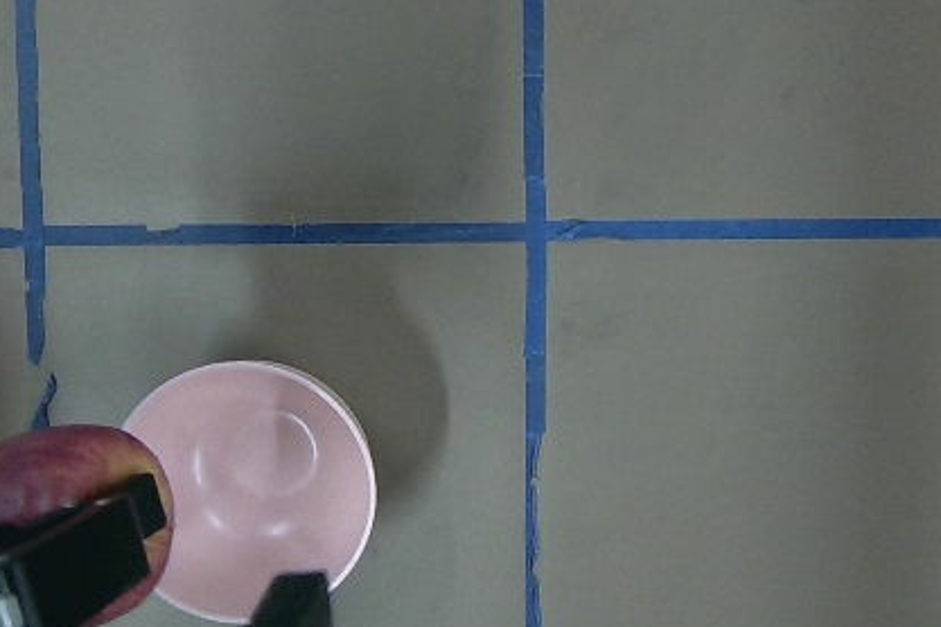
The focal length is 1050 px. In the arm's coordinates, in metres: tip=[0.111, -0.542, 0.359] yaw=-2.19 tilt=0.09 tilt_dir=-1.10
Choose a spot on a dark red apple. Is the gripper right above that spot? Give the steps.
Dark red apple: at (32, 474)
Going straight down, the gripper lands at: (567, 312)
Offset right in the picture: about -0.193 m
Offset up in the picture: about -0.034 m
Picture right, in the arm's axes = (cos(yaw), sin(yaw)) = (cos(-2.19), sin(-2.19)) = (-0.580, -0.814)
Picture up, in the arm's axes = (-sin(yaw), cos(yaw)) = (0.814, -0.580)
Move = offset right * picture right + offset up * picture up = -0.193 * (-0.580, -0.814) + (-0.034) * (0.814, -0.580) = (0.084, 0.177) m
Goal = tip + move = (0.111, -0.542) + (0.084, 0.177) = (0.195, -0.365) m
Length of the move = sqrt(0.084^2 + 0.177^2) = 0.196 m
Lined up (within 0.02 m)? 0.196 >= 0.02, so no
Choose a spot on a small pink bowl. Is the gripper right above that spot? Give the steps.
Small pink bowl: at (262, 456)
Going straight down, the gripper lands at: (567, 312)
Offset right in the picture: about -0.155 m
Offset up in the picture: about -0.069 m
Picture right, in the arm's axes = (cos(yaw), sin(yaw)) = (cos(-2.19), sin(-2.19)) = (-0.580, -0.814)
Picture up, in the arm's axes = (-sin(yaw), cos(yaw)) = (0.814, -0.580)
Move = offset right * picture right + offset up * picture up = -0.155 * (-0.580, -0.814) + (-0.069) * (0.814, -0.580) = (0.034, 0.166) m
Goal = tip + move = (0.111, -0.542) + (0.034, 0.166) = (0.145, -0.376) m
Length of the move = sqrt(0.034^2 + 0.166^2) = 0.169 m
Lined up (within 0.02 m)? 0.169 >= 0.02, so no
